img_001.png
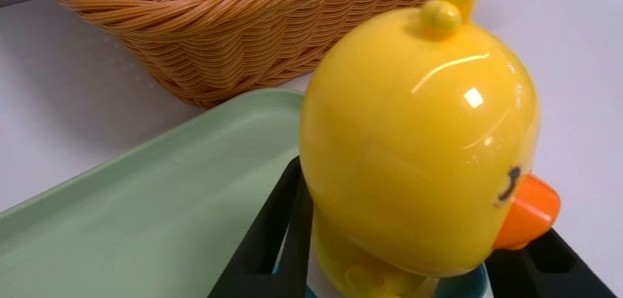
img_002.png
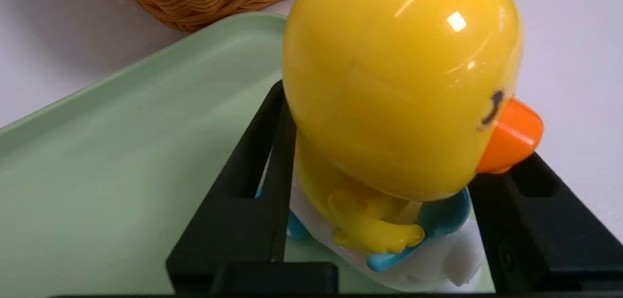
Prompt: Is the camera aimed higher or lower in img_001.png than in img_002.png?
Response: higher

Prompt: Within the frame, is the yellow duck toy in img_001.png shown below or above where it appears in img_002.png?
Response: below

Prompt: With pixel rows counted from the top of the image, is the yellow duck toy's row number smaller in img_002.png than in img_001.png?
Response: yes

